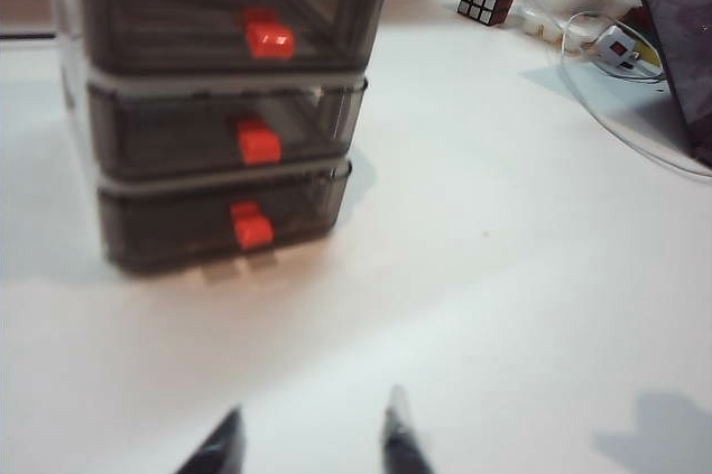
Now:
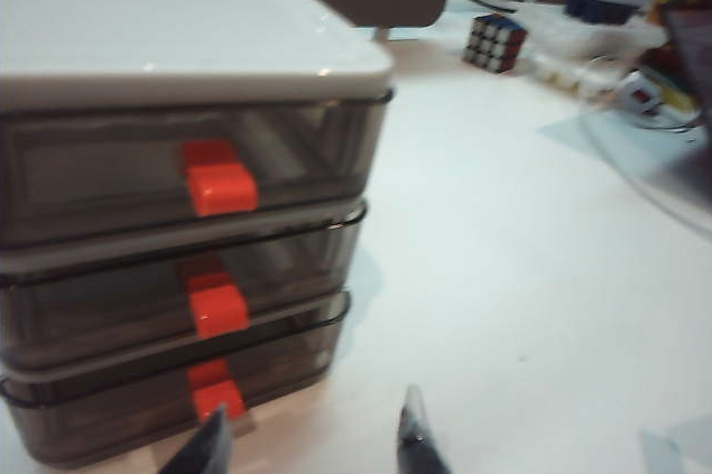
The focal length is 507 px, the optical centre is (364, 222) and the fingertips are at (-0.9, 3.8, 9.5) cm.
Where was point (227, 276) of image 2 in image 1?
[264, 124]
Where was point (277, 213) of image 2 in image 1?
[303, 74]
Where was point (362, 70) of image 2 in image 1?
out of view
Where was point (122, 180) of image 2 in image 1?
[198, 30]
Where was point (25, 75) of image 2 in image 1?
out of view
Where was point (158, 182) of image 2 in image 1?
[220, 37]
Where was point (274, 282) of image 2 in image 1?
[295, 144]
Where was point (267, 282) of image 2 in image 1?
[290, 143]
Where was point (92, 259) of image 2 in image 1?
[172, 92]
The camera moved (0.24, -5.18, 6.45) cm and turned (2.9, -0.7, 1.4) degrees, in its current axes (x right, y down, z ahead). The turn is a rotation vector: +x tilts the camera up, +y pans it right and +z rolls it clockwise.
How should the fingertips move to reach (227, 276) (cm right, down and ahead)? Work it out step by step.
In image 1: (264, 124)
Lens distortion: small
Corrected for the turn = (264, 124) rotated by (-2.9, 0.7, -1.4) degrees = (269, 153)
Parallax in y = 153 - 276 = -123 px
Pixels from centre = 153 - 222 = -69 px
Depth = (focal length × move down - pixels from centre × move ahead) / parallax = (507 × (-5.18) - (-69) × 6.45) / (-123) = (-2626.26 - (-445.05)) / (-123) = -2181.21 / (-123) = 17.7 cm
Right of the camera = (x - centre x) × depth / focal length = (227 - 364) × 17.7 / 507 = -4.8 cm
Down from the camera = (y - centre y) × depth / focal length = (276 - 222) × 17.7 / 507 = 1.9 cm
Offset = (right, down, depth) - fingertips = (-4.8, 1.9, 17.7) - (-0.9, 3.8, 9.5) = (-3.9, -1.9, 8.2) cm
Between the fingers? no
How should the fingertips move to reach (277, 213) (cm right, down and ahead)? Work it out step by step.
In image 1: (303, 74)
Lens distortion: small
Corrected for the turn = (303, 74) rotated by (-2.9, 0.7, -1.4) degrees = (307, 103)
Parallax in y = 103 - 213 = -110 px
Pixels from centre = 103 - 222 = -119 px
Depth = (focal length × move down - pixels from centre × move ahead) / parallax = (507 × (-5.18) - (-119) × 6.45) / (-110) = (-2626.26 - (-767.55)) / (-110) = -1858.71 / (-110) = 16.9 cm
Right of the camera = (x - centre x) × depth / focal length = (277 - 364) × 16.9 / 507 = -2.9 cm
Down from the camera = (y - centre y) × depth / focal length = (213 - 222) × 16.9 / 507 = -0.3 cm
Offset = (right, down, depth) - fingertips = (-2.9, -0.3, 16.9) - (-0.9, 3.8, 9.5) = (-2.0, -4.1, 7.4) cm
Between the fingers? no
